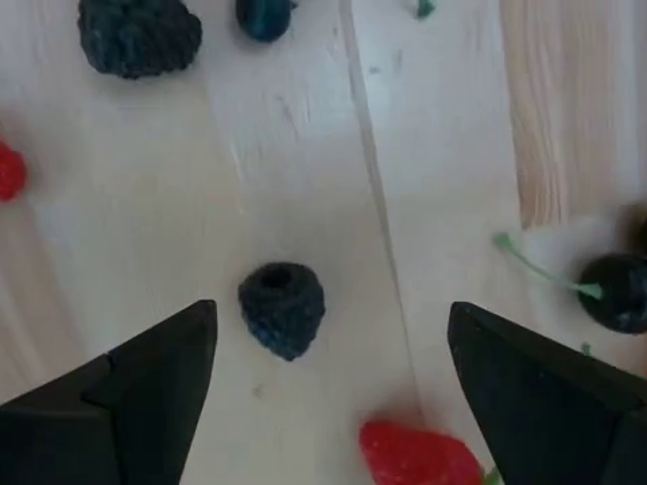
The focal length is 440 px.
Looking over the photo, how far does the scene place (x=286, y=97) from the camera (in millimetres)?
118

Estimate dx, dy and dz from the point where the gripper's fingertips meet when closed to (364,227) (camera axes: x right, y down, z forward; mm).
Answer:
(9, -23, 21)

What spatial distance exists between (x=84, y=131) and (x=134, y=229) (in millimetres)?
28

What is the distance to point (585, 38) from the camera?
135 millimetres

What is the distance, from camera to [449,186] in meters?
0.134

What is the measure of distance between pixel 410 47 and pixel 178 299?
0.317 ft

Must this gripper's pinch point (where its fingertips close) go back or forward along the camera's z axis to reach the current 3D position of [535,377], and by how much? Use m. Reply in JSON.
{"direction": "back", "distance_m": 0.034}

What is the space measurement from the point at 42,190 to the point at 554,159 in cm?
14.9

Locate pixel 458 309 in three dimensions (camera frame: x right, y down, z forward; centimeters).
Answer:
(3.2, 1.6, 10.5)

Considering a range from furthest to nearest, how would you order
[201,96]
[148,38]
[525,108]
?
[525,108]
[201,96]
[148,38]

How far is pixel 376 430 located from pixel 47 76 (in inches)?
5.40

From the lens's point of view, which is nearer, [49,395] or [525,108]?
[49,395]

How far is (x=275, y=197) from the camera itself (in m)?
0.123

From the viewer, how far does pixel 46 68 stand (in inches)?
4.09

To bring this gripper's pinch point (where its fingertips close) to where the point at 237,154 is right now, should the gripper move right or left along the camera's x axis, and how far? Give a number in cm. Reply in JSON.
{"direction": "left", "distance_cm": 2.7}

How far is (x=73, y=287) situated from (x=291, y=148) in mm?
71

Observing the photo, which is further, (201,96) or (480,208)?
(480,208)

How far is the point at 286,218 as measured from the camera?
0.125m

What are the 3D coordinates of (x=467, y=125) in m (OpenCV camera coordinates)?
(0.042, -0.035, 0.132)

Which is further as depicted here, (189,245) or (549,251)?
(549,251)

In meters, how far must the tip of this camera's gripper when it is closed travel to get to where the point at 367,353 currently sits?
0.034

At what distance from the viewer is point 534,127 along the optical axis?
13.7 cm

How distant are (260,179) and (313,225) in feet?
0.066

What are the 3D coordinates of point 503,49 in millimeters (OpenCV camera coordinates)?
(52, -56, 130)

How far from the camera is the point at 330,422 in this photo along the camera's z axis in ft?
0.458

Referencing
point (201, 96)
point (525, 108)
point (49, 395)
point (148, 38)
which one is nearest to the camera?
point (49, 395)

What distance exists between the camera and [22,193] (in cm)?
10.7
